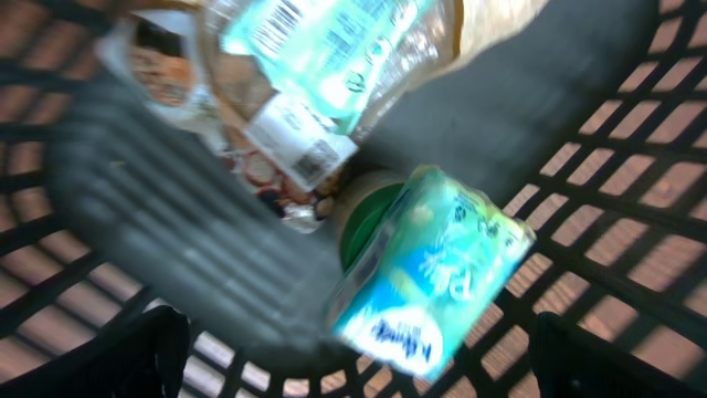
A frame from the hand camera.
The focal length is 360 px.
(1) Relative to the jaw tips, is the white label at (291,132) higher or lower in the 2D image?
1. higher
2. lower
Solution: 1.
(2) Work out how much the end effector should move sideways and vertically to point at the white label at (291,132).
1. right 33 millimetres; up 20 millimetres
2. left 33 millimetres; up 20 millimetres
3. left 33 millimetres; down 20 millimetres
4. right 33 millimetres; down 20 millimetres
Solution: 2.
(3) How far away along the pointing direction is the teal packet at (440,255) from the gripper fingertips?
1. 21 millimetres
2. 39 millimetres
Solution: 2.
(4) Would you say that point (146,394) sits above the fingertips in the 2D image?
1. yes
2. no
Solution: 2.
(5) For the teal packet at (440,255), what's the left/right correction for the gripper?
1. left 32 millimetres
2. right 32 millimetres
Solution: 2.
